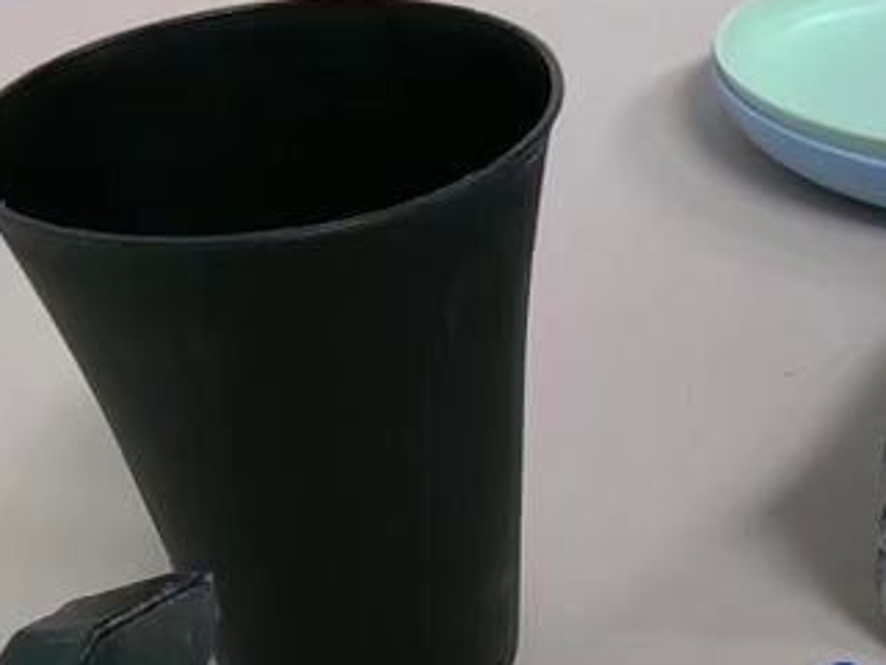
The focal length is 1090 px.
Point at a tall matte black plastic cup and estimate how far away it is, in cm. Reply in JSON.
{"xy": [249, 335], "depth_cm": 13.4}
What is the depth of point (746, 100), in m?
0.352
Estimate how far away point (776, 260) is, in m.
0.315
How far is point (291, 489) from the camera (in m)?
0.155
